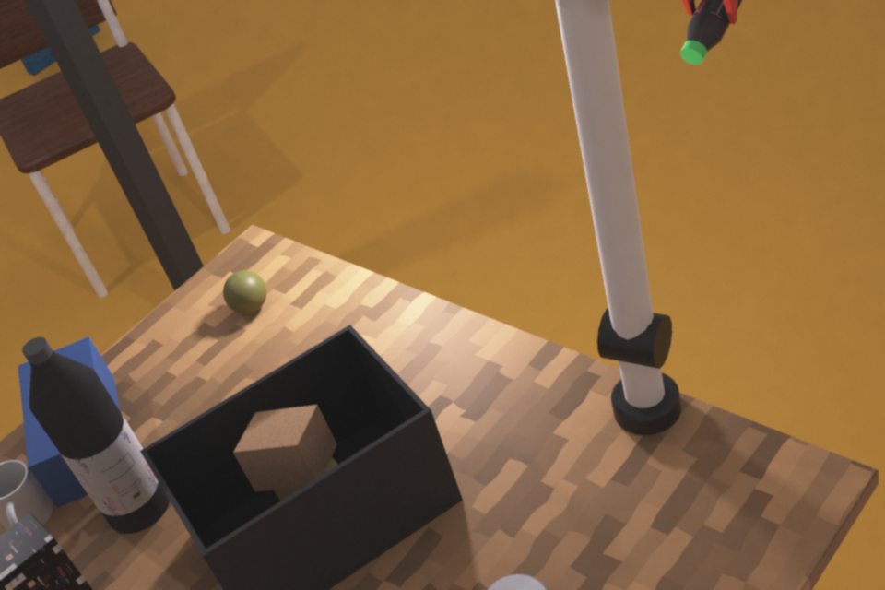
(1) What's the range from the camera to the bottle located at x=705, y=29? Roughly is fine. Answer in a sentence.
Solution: The camera depth at the bottle located at x=705, y=29 is 5 feet.
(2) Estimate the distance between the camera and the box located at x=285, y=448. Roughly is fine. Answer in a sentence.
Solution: The box located at x=285, y=448 sits 4 feet from the camera.
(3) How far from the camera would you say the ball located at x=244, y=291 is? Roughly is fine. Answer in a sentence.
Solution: From the viewpoint of this photo, the ball located at x=244, y=291 is 6 feet away.
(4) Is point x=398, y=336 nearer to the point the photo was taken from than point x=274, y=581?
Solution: no
